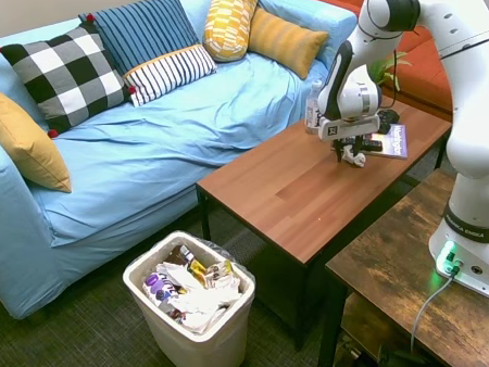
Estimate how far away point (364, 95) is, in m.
1.189
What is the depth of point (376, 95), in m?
1.196
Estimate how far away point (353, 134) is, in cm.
138.3
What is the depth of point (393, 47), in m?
1.035
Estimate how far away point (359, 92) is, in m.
1.188
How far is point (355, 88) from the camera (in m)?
1.197
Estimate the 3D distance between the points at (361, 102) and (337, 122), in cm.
8.4
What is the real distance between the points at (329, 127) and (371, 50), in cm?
36.4
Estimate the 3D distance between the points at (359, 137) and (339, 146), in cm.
7.0
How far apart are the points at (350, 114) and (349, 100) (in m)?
0.040
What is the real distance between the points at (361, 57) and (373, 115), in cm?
34.1
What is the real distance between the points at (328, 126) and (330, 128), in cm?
1.4
